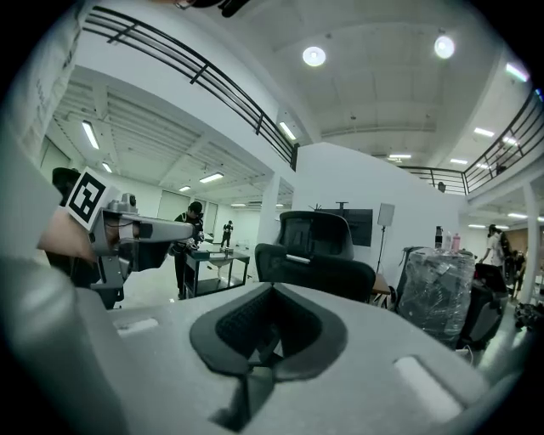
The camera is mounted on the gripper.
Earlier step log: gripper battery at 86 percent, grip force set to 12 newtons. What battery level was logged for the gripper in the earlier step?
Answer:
86 percent
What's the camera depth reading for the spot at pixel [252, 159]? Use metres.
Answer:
2.21 metres.
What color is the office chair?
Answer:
The office chair is black.
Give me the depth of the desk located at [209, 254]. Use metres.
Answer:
1.69 metres.
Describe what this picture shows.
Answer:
A fisheye view of a large indoor space with a gripper in the foreground, an office chair, a plastic-wrapped item, several people in the background and railings along an upper level.
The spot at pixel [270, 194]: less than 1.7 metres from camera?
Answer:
Nope.
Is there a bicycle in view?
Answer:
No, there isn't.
